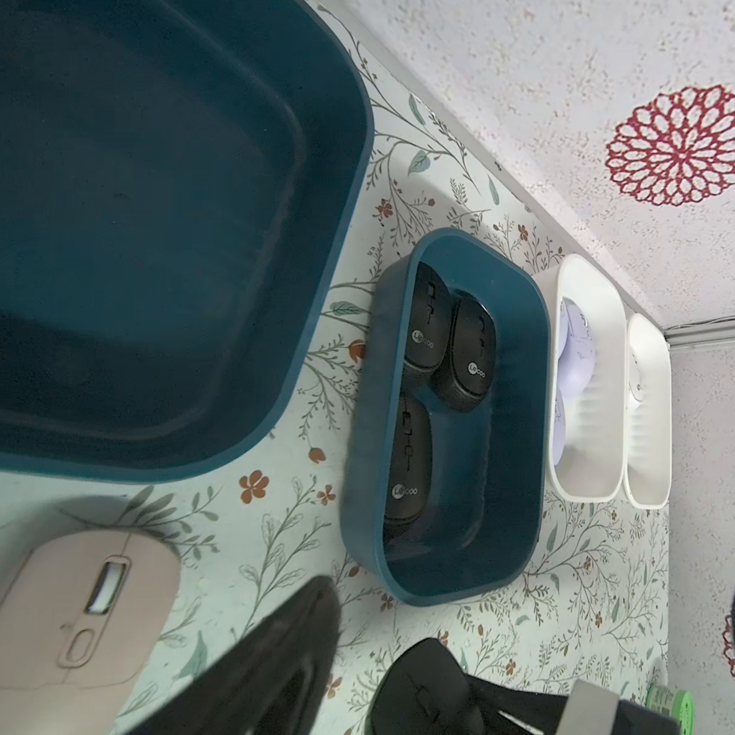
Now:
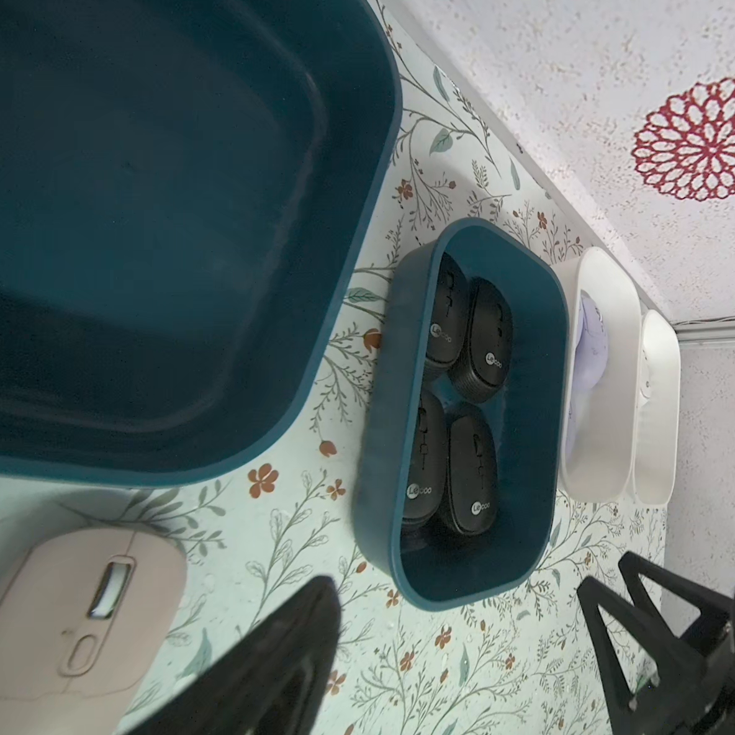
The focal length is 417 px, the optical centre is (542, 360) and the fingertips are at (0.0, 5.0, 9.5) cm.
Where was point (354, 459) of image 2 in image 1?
[342, 464]
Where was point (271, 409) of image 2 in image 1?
[257, 411]
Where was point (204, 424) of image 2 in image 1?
[196, 432]
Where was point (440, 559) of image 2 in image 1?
[429, 559]
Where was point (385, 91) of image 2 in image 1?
[357, 117]
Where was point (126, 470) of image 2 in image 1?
[119, 468]
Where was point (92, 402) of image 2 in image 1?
[90, 413]
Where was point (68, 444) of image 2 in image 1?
[67, 452]
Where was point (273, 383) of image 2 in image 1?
[258, 387]
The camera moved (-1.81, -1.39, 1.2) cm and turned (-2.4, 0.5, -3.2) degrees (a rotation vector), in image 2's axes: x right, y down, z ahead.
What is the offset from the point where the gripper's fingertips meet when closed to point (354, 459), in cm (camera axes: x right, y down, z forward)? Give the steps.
In image 1: (342, 464)
Lens distortion: small
Without the rotation = (342, 464) rotated by (2.4, -0.5, 3.2) degrees = (334, 435)
Disparity in y = 435 − 459 = -24 px
Pixels from centre = 435 − 360 = 75 px
Depth = (focal length × move down − pixels from centre × move ahead) ÷ disparity = (417 × (-1.39) − 75 × 1.2) ÷ (-24) = (-579.63 − 90) ÷ (-24) = -669.63 ÷ (-24) = 27.9 cm
Right of the camera ≈ -12.5 cm
Down from the camera ≈ 6.2 cm
Offset = (right, down, depth) − fingertips = (-12.5, 6.2, 27.9) − (0.0, 5.0, 9.5) = (-12.5, 1.2, 18.4) cm
Between the fingers? no
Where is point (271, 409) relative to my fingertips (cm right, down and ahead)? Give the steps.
In image 1: (257, 411)
Lens distortion: small
Without the rotation = (257, 411) rotated by (2.4, -0.5, 3.2) degrees = (251, 378)
Disparity in y = 378 − 409 = -31 px
Pixels from centre = 378 − 360 = 18 px
Depth = (focal length × move down − pixels from centre × move ahead) ÷ disparity = (417 × (-1.39) − 18 × 1.2) ÷ (-31) = (-579.63 − 21.6) ÷ (-31) = -601.23 ÷ (-31) = 19.4 cm
Right of the camera ≈ -12.6 cm
Down from the camera ≈ 2.1 cm
Offset = (right, down, depth) − fingertips = (-12.6, 2.1, 19.4) − (0.0, 5.0, 9.5) = (-12.6, -2.9, 9.9) cm
Between the fingers? no
